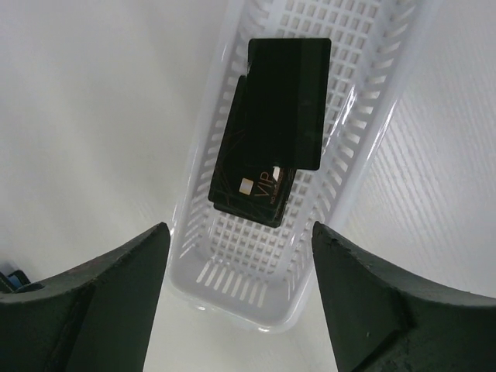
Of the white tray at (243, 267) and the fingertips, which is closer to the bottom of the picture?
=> the white tray at (243, 267)
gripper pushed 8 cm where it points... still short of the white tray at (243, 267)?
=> nope
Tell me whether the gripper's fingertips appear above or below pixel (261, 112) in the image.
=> below
